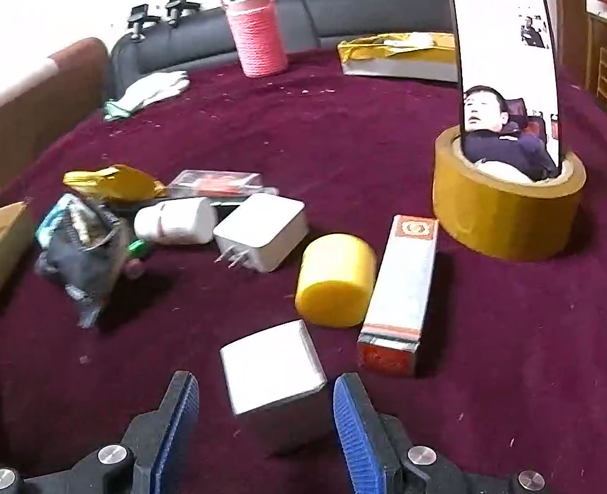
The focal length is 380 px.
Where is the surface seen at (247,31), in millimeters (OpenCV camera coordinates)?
(-83, -359, 561)

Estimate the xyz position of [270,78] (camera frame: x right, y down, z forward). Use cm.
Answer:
(-4.8, -27.2, 57.9)

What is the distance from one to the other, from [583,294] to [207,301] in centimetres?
23.7

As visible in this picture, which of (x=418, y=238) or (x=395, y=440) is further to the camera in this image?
(x=418, y=238)

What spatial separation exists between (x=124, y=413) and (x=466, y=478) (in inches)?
7.00

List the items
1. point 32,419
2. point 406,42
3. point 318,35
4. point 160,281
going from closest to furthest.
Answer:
point 32,419 < point 160,281 < point 406,42 < point 318,35

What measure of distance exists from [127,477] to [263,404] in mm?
67

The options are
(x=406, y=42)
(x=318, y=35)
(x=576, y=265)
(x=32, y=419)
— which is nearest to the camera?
(x=32, y=419)

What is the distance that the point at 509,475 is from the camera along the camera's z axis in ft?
0.414

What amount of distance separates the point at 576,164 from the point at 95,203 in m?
0.392

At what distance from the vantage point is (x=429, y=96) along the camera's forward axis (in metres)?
0.440

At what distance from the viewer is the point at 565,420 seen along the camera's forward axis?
13.7cm

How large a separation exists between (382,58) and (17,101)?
1.487 metres

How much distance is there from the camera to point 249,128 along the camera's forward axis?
1.450 feet

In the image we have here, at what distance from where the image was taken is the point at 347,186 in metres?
0.309

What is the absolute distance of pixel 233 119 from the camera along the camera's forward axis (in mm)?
473

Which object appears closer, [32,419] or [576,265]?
[32,419]

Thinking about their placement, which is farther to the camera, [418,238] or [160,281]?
[160,281]

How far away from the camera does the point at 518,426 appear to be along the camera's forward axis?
142 mm

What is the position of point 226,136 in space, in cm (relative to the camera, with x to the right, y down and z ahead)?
(-8.8, -13.1, 43.4)

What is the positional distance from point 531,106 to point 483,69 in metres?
0.040

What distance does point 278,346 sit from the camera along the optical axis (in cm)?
14.5

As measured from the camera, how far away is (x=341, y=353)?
191 mm
